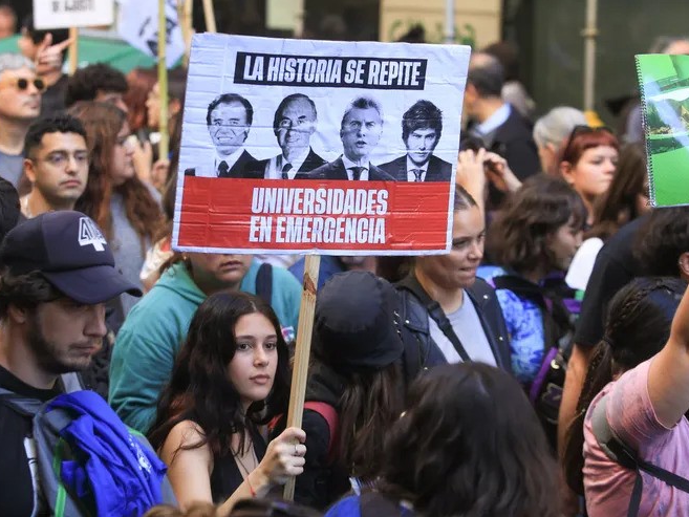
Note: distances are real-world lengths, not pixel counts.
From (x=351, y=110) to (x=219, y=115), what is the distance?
17.2 inches

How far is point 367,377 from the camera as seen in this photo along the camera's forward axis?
23.8 feet

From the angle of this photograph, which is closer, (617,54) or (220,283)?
(220,283)

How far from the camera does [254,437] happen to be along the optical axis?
23.9 ft

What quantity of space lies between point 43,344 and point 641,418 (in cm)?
161

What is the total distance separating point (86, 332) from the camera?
226 inches

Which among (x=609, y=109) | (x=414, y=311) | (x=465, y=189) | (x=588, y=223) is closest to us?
(x=414, y=311)

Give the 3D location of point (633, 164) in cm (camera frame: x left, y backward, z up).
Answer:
(-134, -1100, 44)

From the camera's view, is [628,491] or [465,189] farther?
[465,189]

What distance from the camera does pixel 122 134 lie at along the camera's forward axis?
11.8 metres

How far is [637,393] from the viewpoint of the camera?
625 centimetres

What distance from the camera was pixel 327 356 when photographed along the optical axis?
7.24 m

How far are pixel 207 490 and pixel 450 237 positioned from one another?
41.7 inches

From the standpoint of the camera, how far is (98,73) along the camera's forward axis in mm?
15103

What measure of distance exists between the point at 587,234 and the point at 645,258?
3089 mm

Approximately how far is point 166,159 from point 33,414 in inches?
322

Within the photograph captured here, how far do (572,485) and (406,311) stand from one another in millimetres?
972

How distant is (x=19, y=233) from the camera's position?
5828 mm

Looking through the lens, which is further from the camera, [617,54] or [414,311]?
[617,54]

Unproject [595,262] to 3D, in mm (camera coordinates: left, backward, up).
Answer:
(-991, -9399, -17)

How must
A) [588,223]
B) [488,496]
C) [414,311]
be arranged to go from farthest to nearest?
[588,223]
[414,311]
[488,496]

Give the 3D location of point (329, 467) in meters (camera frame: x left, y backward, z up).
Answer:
(0.04, -7.10, -0.62)

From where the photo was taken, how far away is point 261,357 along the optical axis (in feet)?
24.0
